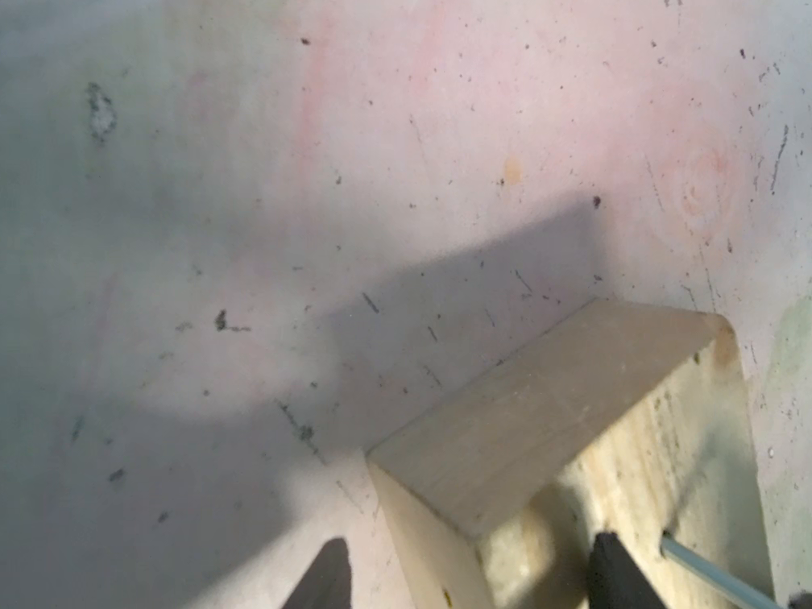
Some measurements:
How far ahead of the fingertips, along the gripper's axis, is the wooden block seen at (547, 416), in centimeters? 1.7 cm
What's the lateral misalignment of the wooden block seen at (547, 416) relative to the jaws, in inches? right by 0.6 in
